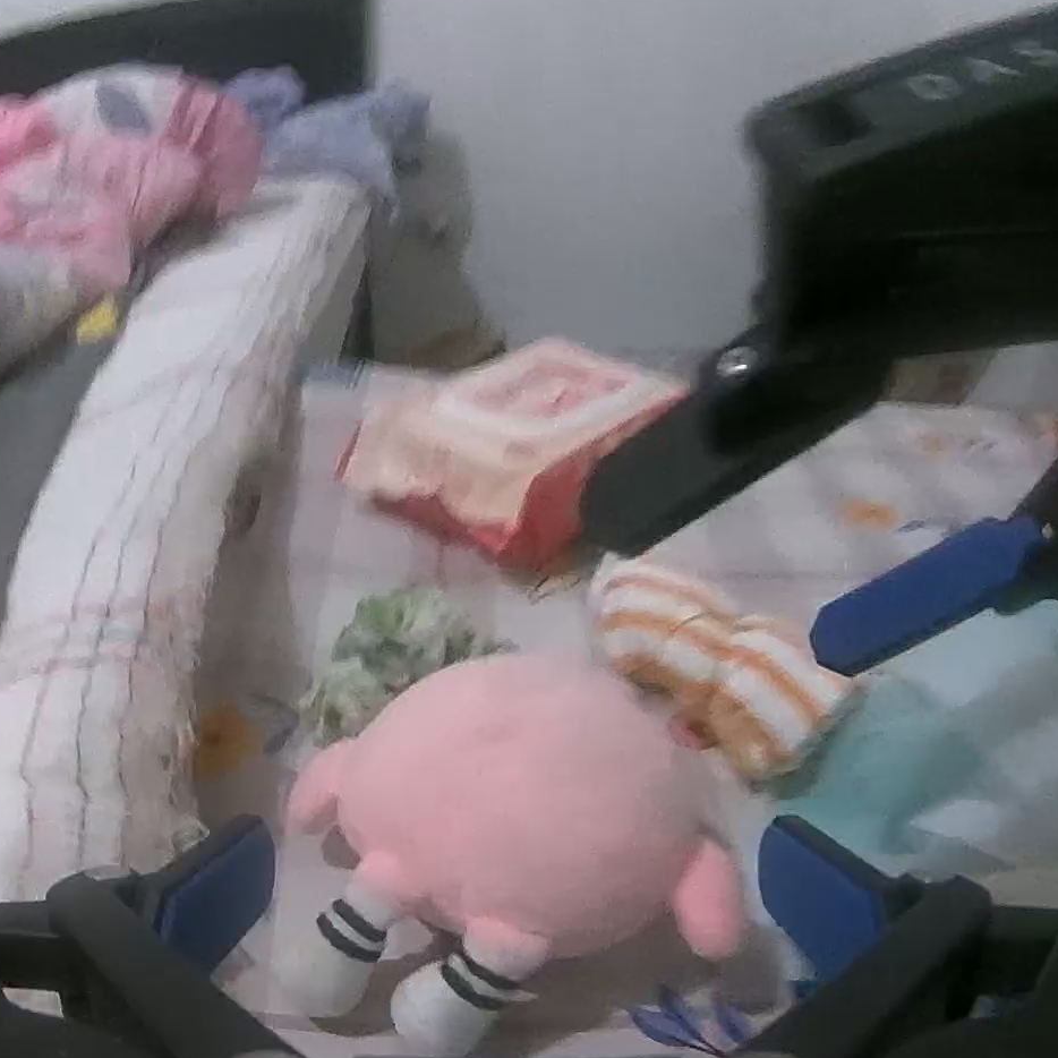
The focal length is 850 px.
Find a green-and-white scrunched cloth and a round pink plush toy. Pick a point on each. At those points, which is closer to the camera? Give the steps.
Green-and-white scrunched cloth: pixel (397, 657), depth: about 30.1 cm
Round pink plush toy: pixel (527, 782), depth: about 21.5 cm
Depths: 21.5 < 30.1
Closer to the camera: round pink plush toy
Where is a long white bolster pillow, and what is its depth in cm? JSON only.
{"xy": [147, 561], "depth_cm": 27.1}
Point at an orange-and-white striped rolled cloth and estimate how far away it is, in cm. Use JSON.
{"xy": [719, 668], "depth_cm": 29.5}
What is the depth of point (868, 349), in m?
0.100
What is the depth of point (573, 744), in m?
0.221
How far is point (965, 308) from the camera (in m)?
0.094
